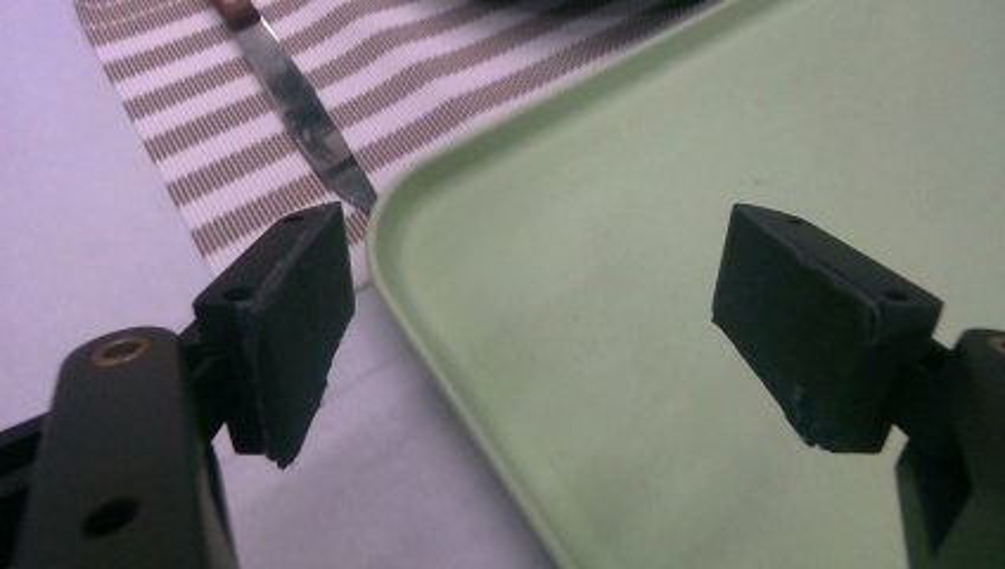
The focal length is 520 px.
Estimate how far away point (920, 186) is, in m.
0.168
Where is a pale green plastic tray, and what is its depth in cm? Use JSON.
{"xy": [814, 110], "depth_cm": 18.1}
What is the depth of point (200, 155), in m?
0.176
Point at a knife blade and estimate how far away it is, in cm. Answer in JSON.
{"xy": [311, 129], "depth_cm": 18.1}
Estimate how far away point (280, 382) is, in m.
0.077
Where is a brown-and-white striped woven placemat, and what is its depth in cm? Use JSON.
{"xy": [420, 67], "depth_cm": 19.4}
